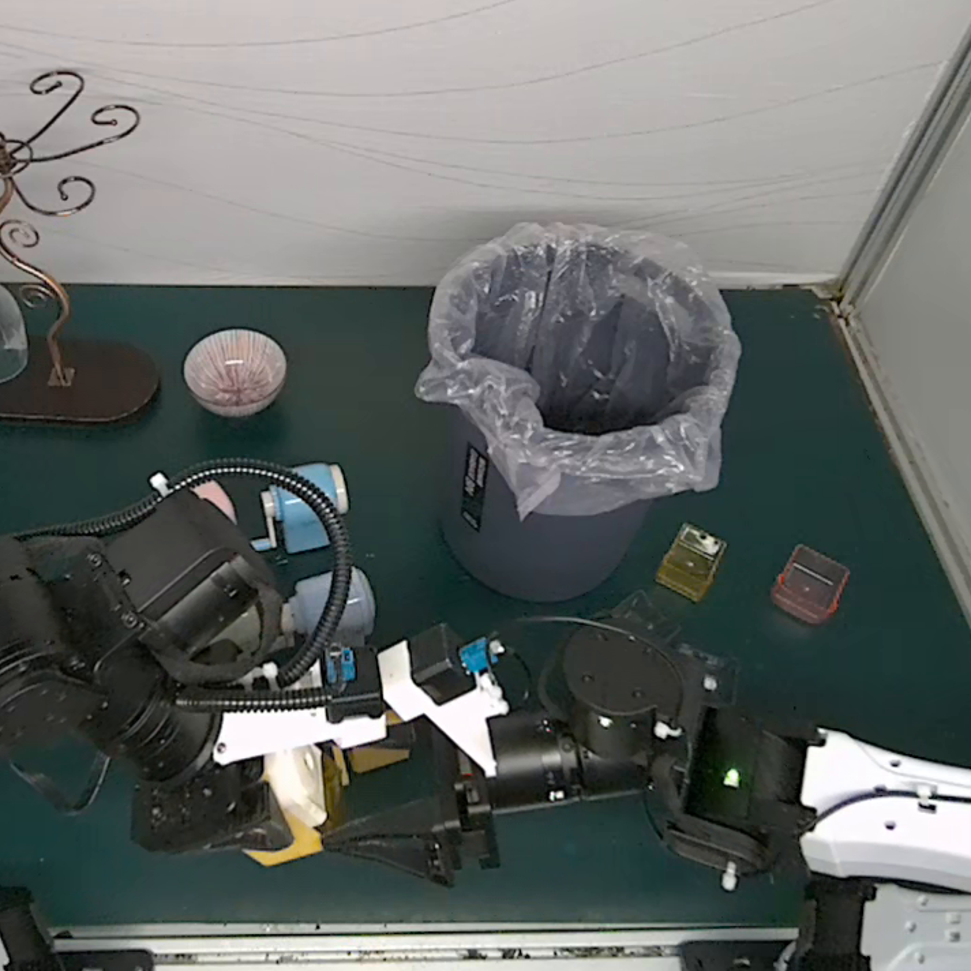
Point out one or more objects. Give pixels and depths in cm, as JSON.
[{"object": "yellow transparent shavings tray", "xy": [692, 561], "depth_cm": 99.5}, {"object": "red transparent shavings tray", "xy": [810, 587], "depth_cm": 97.5}, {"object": "grey trash bin", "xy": [551, 555], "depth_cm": 98.0}, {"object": "dark oval glass rack", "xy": [111, 383], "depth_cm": 113.3}, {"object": "striped ceramic bowl", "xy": [233, 371], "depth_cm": 113.5}, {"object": "clear plastic bin liner", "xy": [585, 362], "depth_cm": 97.3}]
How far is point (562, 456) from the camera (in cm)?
75.3
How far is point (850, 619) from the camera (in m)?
0.958
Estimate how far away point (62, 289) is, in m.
1.025
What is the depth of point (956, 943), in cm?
59.1
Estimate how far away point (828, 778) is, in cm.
53.6
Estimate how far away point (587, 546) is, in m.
0.977
